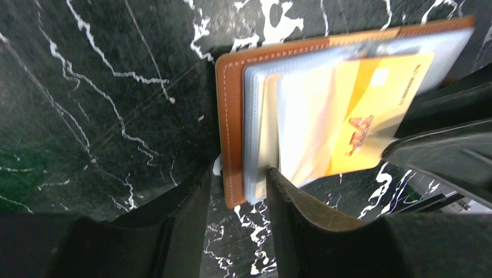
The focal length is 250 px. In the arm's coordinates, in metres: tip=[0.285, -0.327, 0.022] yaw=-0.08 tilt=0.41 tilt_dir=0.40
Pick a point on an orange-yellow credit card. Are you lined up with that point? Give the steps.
Orange-yellow credit card: at (371, 110)
Spot straight below the gripper: (236, 169)
Gap right in the image ≈ 0.081 m
Gap up in the image ≈ 0.030 m
Image right, in the arm's axes = (cos(yaw), sin(yaw)) = (cos(-0.08), sin(-0.08)) = (0.997, -0.080)
Image up, in the arm's axes = (-sin(yaw), cos(yaw)) = (0.080, 0.997)
Move = gap right · image right + gap up · image up = 0.081 · (0.997, -0.080) + 0.030 · (0.080, 0.997) = (0.083, 0.023) m
Goal = tip + move = (0.285, -0.327) + (0.083, 0.023) = (0.368, -0.304) m
Length of the move = √(0.083² + 0.023²) = 0.086 m
Lined up (within 0.02 m)? 0.086 ≥ 0.02, so no
